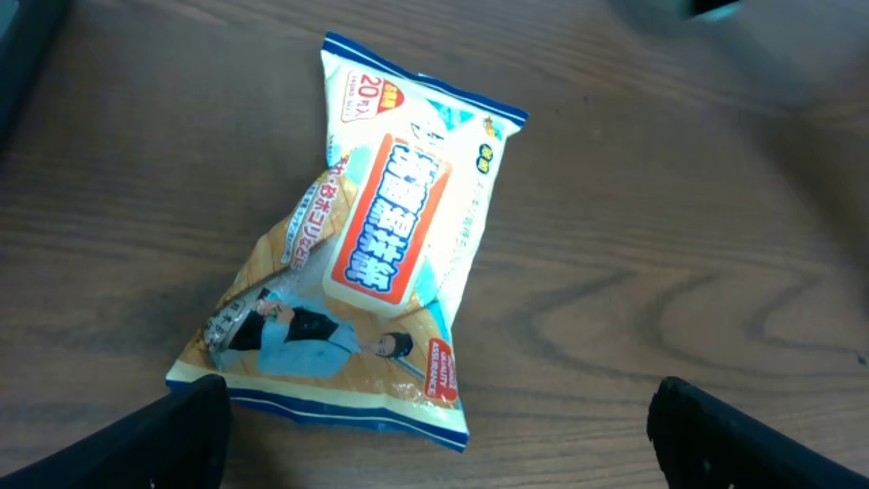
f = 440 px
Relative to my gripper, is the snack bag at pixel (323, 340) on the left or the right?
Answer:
left
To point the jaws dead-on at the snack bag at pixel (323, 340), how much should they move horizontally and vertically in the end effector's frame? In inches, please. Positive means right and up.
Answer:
[-2.1, -2.2]
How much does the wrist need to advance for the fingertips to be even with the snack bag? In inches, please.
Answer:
3.6
